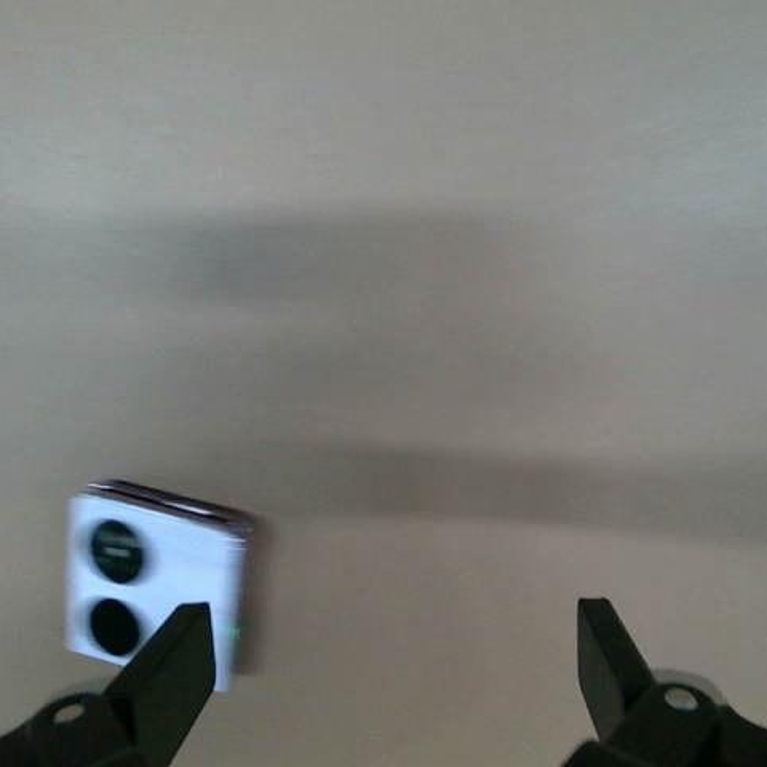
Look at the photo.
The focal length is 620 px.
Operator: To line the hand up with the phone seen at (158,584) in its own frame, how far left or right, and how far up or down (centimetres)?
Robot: Left: 10.9 cm / down: 3.8 cm.
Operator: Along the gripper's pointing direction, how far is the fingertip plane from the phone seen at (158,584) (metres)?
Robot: 0.101 m.
